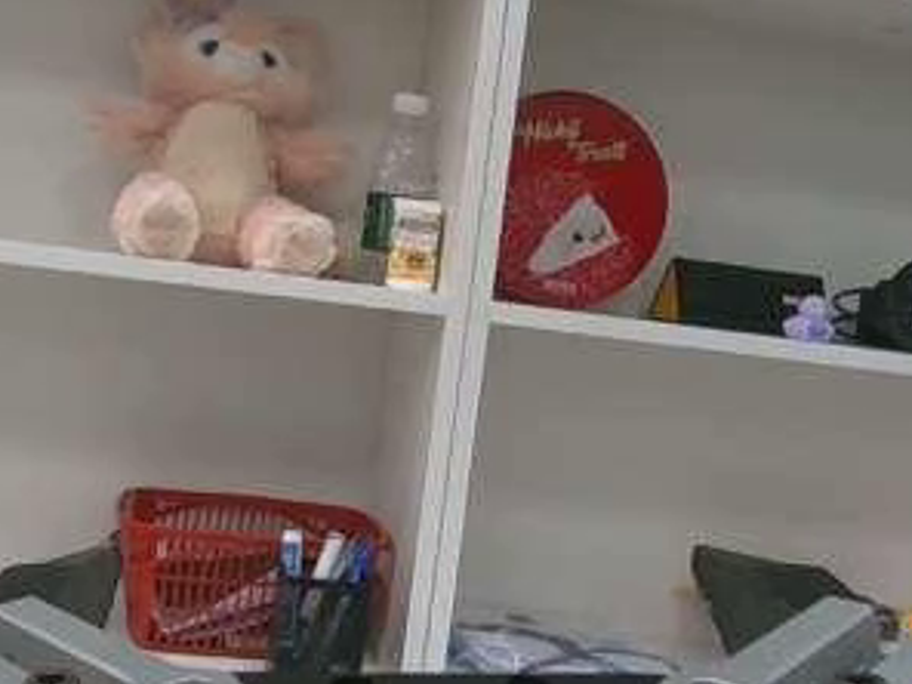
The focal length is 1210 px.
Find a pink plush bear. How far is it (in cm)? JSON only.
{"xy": [220, 130], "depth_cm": 110.9}
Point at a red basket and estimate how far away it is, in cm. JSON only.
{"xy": [198, 553], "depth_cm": 105.4}
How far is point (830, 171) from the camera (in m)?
1.33
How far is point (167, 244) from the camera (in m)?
1.02
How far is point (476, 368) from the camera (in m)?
1.03
